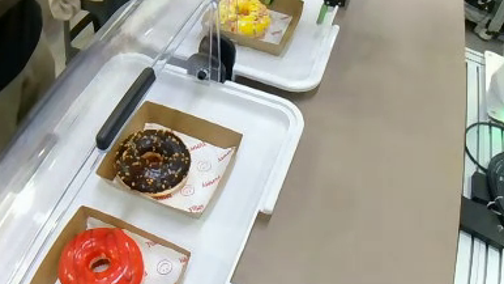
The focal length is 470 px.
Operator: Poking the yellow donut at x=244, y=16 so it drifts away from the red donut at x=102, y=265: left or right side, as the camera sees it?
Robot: Left.
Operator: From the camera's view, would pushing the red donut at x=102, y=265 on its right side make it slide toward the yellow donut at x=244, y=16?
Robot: No.
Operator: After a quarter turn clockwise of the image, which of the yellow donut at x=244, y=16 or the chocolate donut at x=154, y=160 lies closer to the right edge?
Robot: The yellow donut.
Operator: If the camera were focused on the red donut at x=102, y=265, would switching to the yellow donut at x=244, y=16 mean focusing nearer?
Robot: No.
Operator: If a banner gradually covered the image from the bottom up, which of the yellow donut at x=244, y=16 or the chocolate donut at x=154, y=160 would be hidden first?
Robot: The chocolate donut.
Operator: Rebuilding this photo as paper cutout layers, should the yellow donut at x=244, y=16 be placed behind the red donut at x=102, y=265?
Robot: Yes.
